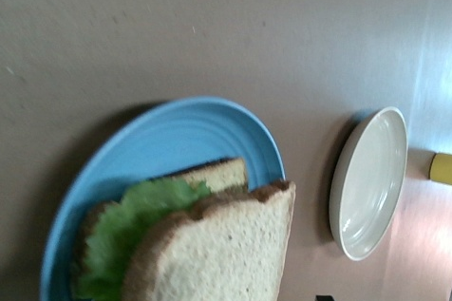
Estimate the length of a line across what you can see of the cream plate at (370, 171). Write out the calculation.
Actual span ≈ 19.0 cm
Opposite edges: (346, 253), (389, 108)
Span in the image = √((389 − 346)² + (253 − 108)²) = 151 px
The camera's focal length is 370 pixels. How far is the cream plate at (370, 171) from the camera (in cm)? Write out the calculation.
Distance from the camera = focal length × actual span / span in the image = 370 × 19.0 / 151 = 46.6 cm
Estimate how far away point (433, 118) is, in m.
0.684
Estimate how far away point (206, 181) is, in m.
0.255
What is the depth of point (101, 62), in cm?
20.2
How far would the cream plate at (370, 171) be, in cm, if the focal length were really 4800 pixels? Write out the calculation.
Distance from the camera = focal length × actual span / span in the image = 4800 × 19.0 / 151 = 604.0 cm
